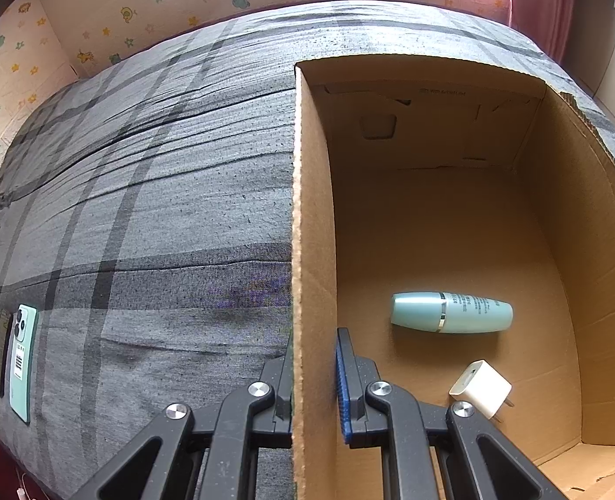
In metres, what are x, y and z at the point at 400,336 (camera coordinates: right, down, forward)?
(0.062, 0.057, 0.167)

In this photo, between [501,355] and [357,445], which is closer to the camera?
[357,445]

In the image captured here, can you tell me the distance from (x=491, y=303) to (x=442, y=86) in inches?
6.34

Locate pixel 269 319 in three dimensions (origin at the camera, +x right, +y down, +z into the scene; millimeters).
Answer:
(-27, 49, 186)

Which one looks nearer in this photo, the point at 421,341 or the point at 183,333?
the point at 421,341

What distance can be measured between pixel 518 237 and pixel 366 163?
0.506 feet

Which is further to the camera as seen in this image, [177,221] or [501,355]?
[177,221]

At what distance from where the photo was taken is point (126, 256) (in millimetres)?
232

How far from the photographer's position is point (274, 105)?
1.031 feet

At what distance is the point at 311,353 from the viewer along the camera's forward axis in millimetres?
77

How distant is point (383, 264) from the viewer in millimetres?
193

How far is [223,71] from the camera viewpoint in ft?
1.330

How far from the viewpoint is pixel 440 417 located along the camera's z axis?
0.207ft

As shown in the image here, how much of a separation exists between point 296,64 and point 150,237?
0.678 ft

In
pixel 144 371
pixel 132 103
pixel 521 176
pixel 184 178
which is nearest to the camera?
pixel 144 371

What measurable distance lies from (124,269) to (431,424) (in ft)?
0.905

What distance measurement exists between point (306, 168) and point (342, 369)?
0.262 feet

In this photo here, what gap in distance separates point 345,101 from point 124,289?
0.254 meters

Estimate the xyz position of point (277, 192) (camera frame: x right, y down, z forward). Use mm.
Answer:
(-28, -52, 241)

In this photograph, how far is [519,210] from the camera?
0.196 m

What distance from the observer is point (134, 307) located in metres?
0.203

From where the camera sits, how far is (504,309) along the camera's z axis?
140 mm

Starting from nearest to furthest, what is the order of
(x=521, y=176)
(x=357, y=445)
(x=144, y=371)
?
(x=357, y=445) → (x=144, y=371) → (x=521, y=176)
